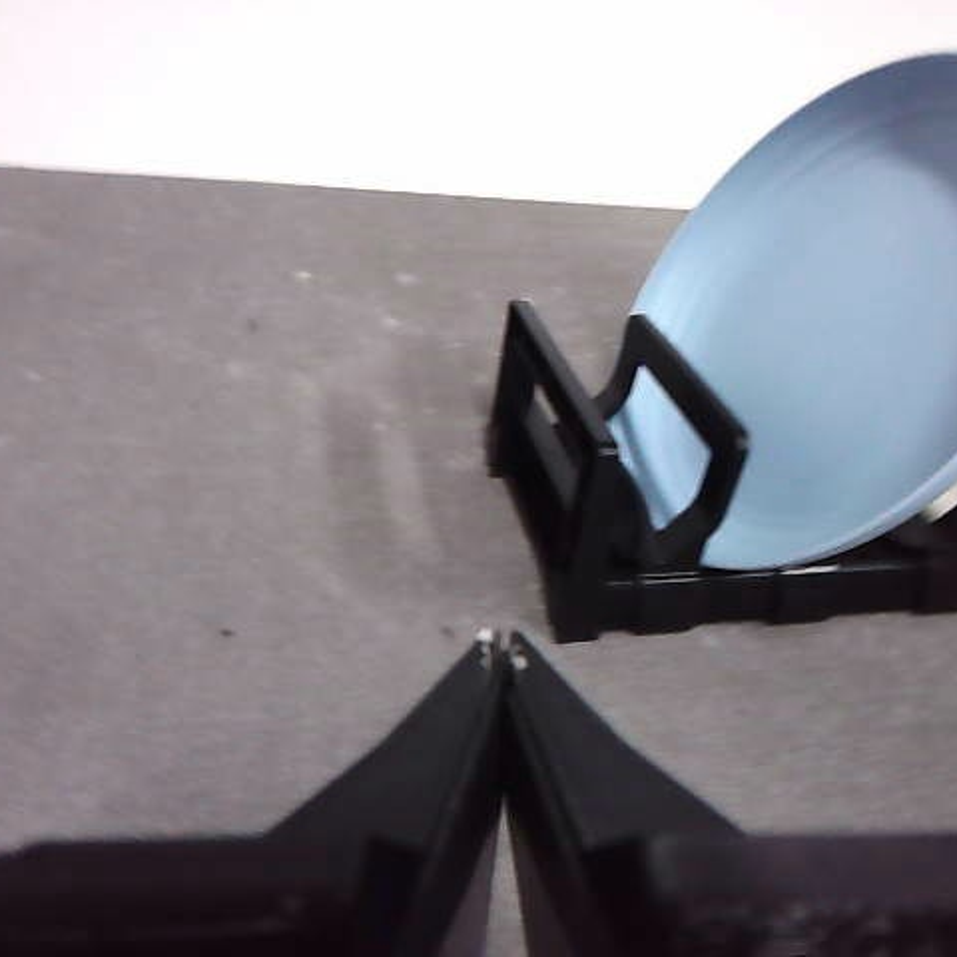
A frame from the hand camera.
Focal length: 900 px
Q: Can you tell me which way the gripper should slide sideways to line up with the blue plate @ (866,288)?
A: right
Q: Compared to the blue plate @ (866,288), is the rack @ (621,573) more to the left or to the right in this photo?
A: left
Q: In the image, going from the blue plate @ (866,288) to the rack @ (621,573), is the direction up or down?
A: down
